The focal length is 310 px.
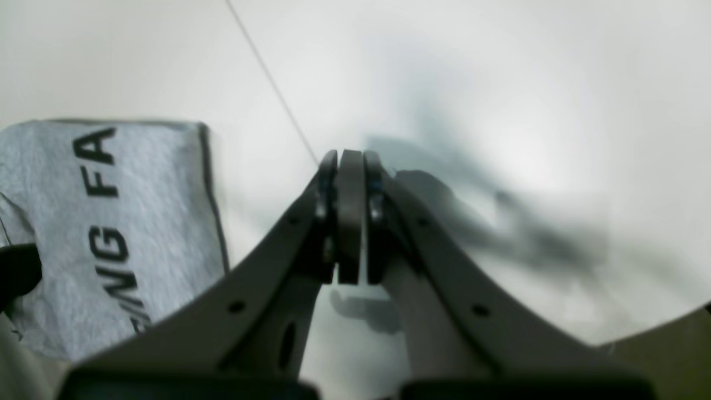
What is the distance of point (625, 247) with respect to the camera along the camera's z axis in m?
0.14

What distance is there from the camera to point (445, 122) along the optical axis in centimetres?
14.9

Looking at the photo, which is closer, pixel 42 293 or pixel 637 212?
pixel 637 212

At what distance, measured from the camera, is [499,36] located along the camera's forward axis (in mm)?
135

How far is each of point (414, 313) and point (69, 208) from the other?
0.916 feet

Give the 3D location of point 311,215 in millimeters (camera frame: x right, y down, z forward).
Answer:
(-13, 4, 86)

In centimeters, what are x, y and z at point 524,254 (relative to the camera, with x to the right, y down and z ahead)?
(8.3, 2.7, 15.0)

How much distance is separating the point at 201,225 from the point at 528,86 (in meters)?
0.20

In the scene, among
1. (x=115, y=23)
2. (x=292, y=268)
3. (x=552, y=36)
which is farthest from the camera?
(x=115, y=23)

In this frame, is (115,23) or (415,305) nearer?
(415,305)

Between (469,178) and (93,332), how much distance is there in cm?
30.5

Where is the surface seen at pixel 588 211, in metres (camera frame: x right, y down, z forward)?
(0.106, 0.005, 0.138)

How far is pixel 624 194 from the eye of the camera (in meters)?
0.13

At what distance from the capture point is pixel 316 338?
0.20 metres

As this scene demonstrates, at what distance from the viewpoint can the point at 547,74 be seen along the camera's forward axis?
13.2cm

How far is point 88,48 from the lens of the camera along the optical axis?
20.8cm

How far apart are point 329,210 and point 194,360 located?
0.174 ft

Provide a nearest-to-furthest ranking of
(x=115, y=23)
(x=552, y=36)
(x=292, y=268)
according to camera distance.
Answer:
(x=292, y=268) < (x=552, y=36) < (x=115, y=23)

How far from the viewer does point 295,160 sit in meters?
0.18

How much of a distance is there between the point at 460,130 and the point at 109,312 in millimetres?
284

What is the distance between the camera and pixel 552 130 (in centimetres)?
13.6

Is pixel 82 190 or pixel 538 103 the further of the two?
pixel 82 190
